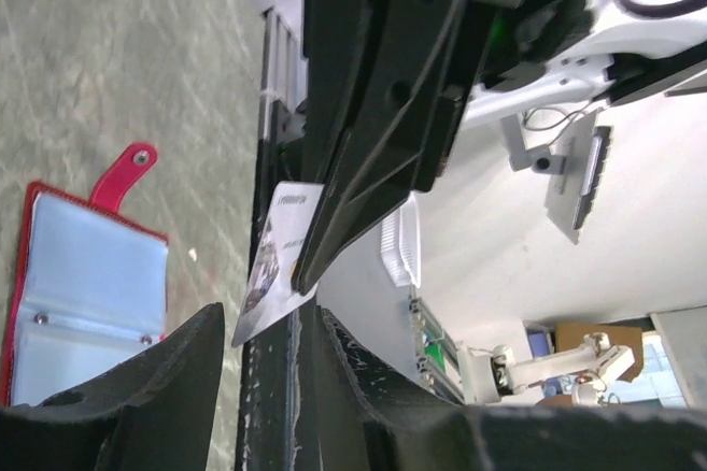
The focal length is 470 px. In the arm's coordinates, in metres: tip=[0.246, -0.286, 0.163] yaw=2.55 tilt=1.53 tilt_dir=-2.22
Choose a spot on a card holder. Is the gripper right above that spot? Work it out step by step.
Card holder: pixel (88, 301)
Going straight down, the gripper lands at: (16, 393)
Gap right in the image ≈ 0.022 m
Gap up in the image ≈ 0.061 m
Image right, in the arm's axes = (cos(yaw), sin(yaw)) = (cos(2.55), sin(2.55)) = (-0.830, 0.558)
Image up, in the arm's axes = (-sin(yaw), cos(yaw)) = (-0.558, -0.830)
Move = gap right × image right + gap up × image up = 0.022 × (-0.830, 0.558) + 0.061 × (-0.558, -0.830) = (-0.052, -0.038) m
Target = tip + move = (0.246, -0.286) + (-0.052, -0.038) = (0.194, -0.324) m
Distance to move = √((-0.052)² + (-0.038)²) = 0.064 m
Lined up (within 0.02 m)? 0.064 ≥ 0.02, so no
